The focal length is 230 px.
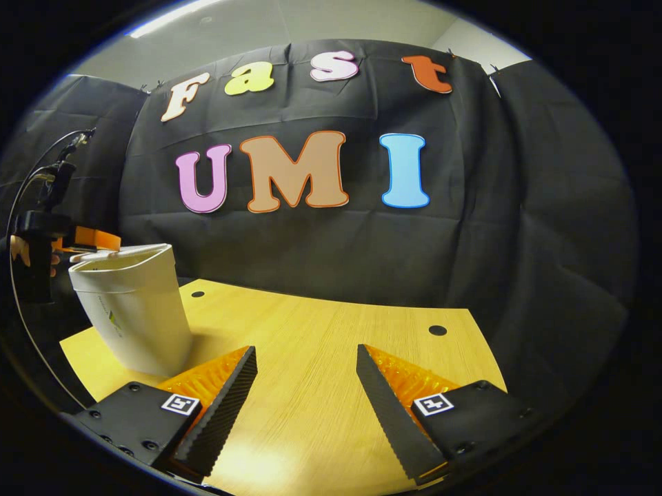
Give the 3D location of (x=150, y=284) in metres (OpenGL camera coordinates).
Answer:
(-0.303, -0.063, -0.290)

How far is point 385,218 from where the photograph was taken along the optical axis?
2.348 feet

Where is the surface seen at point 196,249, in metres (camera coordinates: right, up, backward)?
(-0.562, 0.008, -0.842)

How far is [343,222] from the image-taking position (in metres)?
0.74

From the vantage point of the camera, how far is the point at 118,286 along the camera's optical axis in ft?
0.75

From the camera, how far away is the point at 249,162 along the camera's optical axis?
72.9cm

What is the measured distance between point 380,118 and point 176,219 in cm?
90.8

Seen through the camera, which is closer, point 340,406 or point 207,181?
point 340,406

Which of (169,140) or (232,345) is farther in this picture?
(169,140)

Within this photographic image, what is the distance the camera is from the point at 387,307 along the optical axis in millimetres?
687

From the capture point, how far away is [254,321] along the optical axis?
0.58m

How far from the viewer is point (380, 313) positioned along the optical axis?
0.65 metres

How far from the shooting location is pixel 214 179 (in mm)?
755

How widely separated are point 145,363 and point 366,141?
2.927ft

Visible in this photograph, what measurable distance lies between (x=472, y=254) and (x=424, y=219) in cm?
23.1

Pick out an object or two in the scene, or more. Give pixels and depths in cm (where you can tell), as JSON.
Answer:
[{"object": "wooden table", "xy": [311, 344], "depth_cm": 48.7}, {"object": "white desktop bin", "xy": [135, 310], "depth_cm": 25.3}, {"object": "thin cable", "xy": [12, 228]}]

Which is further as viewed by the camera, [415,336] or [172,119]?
[172,119]

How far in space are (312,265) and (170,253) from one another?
0.49 metres
